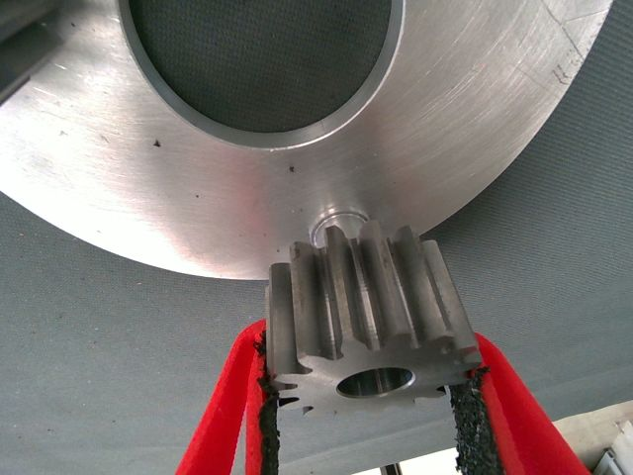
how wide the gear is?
The real-world width of the gear is close to 36 millimeters.

